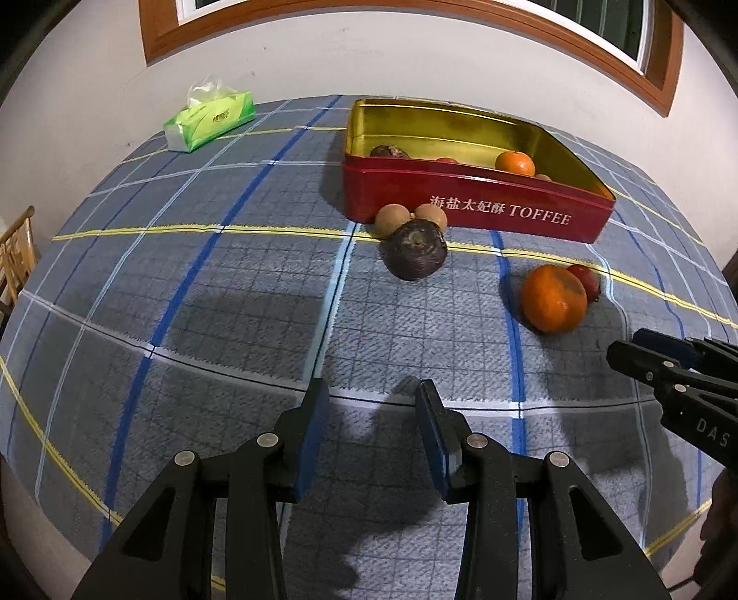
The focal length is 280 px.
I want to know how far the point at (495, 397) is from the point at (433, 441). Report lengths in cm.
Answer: 6.0 centimetres
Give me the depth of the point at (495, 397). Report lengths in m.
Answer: 0.126 metres
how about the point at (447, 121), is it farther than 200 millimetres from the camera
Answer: yep
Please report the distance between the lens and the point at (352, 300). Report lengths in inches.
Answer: 6.2 inches
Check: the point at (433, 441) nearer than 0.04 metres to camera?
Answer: nope
